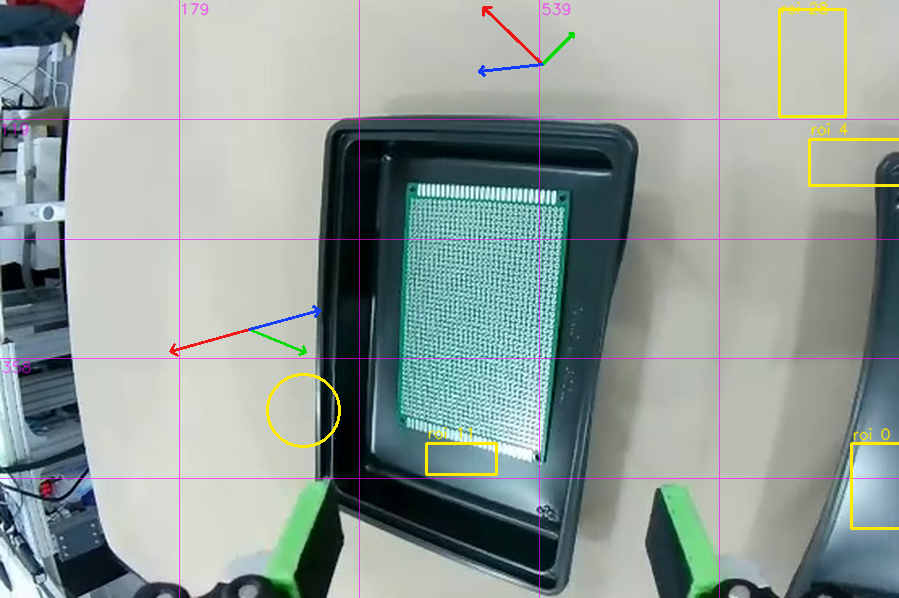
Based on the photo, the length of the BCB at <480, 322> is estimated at 0.122 m.
